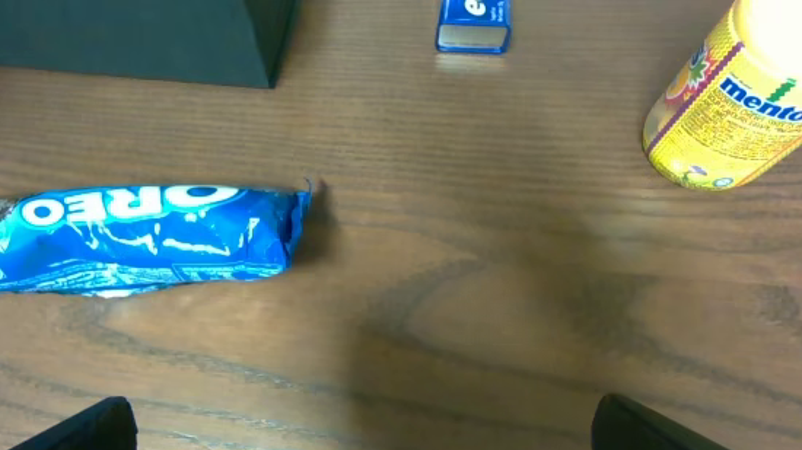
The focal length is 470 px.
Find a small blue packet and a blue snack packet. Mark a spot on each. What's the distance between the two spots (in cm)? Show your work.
Small blue packet: at (473, 31), depth: about 25.1 cm
Blue snack packet: at (117, 241), depth: about 18.3 cm
Offset in the image plane: about 19.3 cm
Depth offset = 25.1 - 18.3 = 6.8 cm
Straight-line distance = sqrt(offset in the image plane^2 + depth offset^2) = sqrt(19.3^2 + 6.8^2) = 20.5 cm
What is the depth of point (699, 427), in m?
0.19
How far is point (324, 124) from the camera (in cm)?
25.2
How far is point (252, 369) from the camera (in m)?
0.20
